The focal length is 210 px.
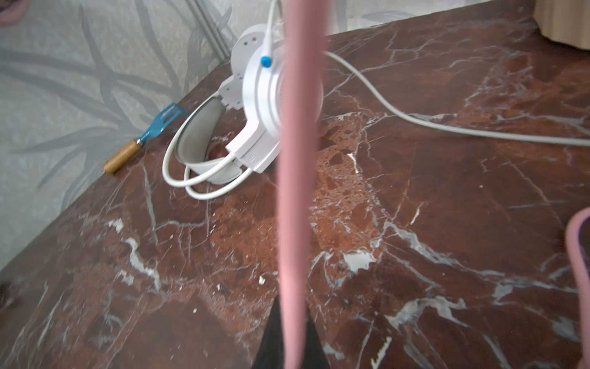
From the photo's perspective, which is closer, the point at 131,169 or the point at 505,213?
the point at 505,213

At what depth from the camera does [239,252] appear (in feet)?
0.640

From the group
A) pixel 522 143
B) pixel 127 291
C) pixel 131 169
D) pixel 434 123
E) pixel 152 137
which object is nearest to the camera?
pixel 522 143

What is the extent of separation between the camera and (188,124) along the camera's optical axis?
0.302 metres

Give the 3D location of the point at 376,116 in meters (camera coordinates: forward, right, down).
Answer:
(0.229, 0.099, -0.072)

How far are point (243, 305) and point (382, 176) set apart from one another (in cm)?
15.4

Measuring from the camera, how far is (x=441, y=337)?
113 mm

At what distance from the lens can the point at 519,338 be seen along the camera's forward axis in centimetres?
10.2

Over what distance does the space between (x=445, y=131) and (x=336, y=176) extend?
102 mm

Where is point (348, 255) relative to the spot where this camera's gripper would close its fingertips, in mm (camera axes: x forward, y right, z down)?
(62, 47, -2)

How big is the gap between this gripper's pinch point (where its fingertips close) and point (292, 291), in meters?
0.050

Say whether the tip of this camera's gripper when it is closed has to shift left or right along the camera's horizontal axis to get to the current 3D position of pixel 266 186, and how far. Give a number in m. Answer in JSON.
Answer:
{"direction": "left", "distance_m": 0.022}

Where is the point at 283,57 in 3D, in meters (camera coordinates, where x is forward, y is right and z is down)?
(0.189, -0.004, -0.110)

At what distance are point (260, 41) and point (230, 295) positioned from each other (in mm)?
261

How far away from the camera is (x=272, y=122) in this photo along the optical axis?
19.9 centimetres

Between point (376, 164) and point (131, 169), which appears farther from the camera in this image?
point (131, 169)

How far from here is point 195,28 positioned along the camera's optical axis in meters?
0.588

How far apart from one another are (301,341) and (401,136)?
19.3 cm

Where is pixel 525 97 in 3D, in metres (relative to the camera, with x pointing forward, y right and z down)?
(0.174, 0.200, -0.069)

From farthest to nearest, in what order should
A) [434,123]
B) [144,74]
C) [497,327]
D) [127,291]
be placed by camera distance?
1. [144,74]
2. [127,291]
3. [434,123]
4. [497,327]

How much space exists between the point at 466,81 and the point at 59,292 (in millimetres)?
528

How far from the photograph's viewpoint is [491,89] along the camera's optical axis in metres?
0.192

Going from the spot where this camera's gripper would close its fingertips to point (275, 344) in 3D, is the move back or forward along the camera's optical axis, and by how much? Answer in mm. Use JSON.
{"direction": "back", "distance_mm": 30}

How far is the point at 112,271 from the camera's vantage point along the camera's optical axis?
251 mm

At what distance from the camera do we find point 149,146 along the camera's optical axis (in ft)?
1.443

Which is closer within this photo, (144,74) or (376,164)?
(376,164)

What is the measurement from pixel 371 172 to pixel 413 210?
4.7 centimetres
